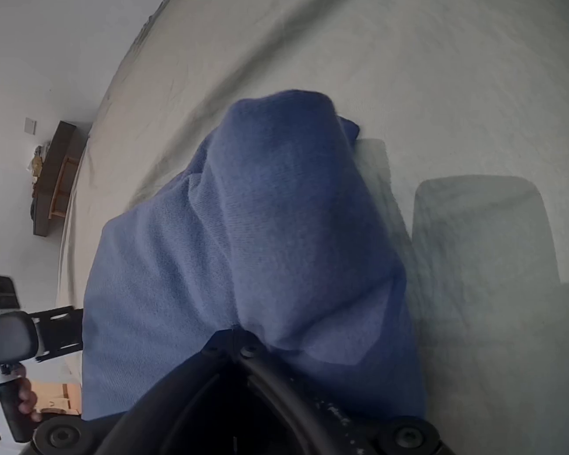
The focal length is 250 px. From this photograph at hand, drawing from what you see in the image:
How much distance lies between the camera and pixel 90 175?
55.8 centimetres

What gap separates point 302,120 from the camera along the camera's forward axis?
0.259ft

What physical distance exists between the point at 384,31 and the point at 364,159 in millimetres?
70

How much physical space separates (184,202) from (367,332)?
106 mm

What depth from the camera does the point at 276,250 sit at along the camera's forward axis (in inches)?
3.13

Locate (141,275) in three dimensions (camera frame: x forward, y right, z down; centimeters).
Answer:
(13.8, -9.0, 3.1)

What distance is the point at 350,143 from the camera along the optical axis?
94 mm

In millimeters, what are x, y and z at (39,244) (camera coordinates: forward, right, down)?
(1461, -2155, 164)

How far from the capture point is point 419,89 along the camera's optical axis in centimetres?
7.9

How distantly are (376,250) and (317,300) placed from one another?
2.5 cm

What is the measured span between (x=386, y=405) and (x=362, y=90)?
119 mm

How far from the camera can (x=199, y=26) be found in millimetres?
253

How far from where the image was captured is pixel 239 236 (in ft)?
0.28

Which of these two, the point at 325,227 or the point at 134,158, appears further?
the point at 134,158

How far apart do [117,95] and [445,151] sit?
36.44 inches

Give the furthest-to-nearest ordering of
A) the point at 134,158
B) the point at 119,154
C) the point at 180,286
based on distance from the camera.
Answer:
the point at 119,154 > the point at 134,158 > the point at 180,286

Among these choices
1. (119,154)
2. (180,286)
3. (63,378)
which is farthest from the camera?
(63,378)

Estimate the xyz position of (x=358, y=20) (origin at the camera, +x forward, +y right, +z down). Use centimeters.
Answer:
(10.0, 4.5, -10.8)

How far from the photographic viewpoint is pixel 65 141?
118.4cm

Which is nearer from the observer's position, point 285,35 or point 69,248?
point 285,35

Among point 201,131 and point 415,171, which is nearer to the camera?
point 415,171

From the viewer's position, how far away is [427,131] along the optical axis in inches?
3.01

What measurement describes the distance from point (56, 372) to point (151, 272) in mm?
2478
